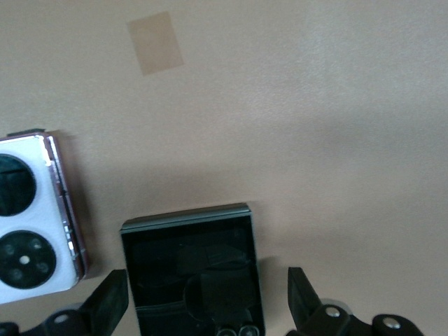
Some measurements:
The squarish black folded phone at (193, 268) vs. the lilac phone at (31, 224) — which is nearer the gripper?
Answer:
the squarish black folded phone
